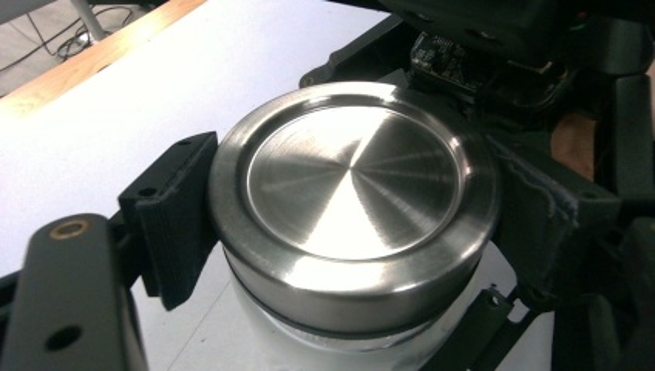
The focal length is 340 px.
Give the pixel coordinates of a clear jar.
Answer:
(340, 337)

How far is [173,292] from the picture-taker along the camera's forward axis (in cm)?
7.9

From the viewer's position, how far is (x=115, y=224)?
0.243 ft

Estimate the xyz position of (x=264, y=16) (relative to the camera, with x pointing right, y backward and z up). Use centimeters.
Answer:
(-9.2, -48.7, 24.8)

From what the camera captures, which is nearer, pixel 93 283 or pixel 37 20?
pixel 93 283

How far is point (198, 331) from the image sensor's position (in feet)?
0.707

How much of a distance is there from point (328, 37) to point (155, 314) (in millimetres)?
376

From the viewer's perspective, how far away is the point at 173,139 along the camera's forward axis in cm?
32.8

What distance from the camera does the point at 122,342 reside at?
0.048 m

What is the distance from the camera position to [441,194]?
3.30 inches

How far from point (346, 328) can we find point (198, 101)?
34.6 cm

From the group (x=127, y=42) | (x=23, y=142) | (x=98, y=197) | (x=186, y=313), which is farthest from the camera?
(x=127, y=42)

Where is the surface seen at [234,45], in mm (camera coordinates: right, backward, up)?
(-123, -437, 183)

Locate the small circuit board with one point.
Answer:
(448,53)

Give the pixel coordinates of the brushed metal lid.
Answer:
[351, 204]

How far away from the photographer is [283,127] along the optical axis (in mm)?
99

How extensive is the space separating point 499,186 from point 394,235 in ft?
0.099

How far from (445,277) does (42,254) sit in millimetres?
80

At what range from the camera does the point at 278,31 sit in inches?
17.99

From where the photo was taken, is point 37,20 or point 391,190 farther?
point 37,20
